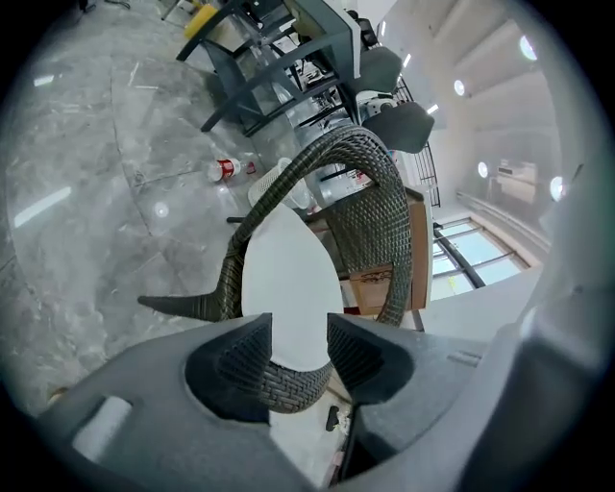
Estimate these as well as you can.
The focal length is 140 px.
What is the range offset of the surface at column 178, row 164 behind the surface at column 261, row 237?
Roughly 234 millimetres.

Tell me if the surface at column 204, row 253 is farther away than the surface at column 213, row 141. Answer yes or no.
no

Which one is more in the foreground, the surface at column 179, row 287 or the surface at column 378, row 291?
Going with the surface at column 179, row 287.

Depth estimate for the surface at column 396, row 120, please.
Close to 663 millimetres.

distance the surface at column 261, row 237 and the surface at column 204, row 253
roughly 435 millimetres

